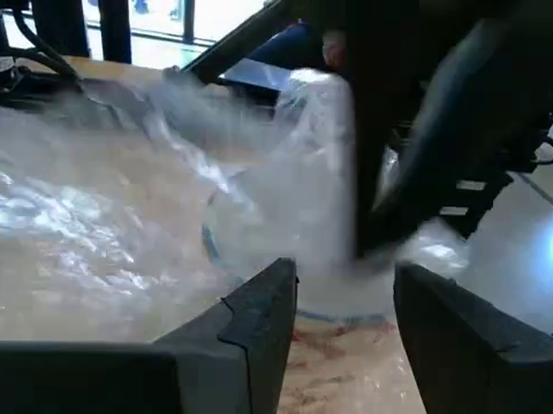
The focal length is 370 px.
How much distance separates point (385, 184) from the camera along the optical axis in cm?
11.9

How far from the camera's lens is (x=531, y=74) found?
0.088 meters

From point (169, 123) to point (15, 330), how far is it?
0.205 m

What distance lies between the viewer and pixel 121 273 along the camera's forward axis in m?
0.215

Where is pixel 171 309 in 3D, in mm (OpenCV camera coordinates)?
(-55, 55, 203)

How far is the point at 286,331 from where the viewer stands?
0.287 ft

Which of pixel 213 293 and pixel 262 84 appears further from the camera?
pixel 262 84

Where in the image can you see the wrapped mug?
[315,173]

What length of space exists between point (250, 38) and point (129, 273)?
258 millimetres

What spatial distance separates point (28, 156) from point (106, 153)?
49mm

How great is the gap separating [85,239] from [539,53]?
23.2 cm

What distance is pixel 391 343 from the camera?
212mm

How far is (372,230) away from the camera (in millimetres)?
125

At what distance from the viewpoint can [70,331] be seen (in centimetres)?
18.5

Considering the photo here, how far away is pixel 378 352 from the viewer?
20.5 cm

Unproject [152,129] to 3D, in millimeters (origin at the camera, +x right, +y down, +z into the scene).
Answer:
(-103, -66, 326)

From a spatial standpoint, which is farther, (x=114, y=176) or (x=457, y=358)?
(x=114, y=176)
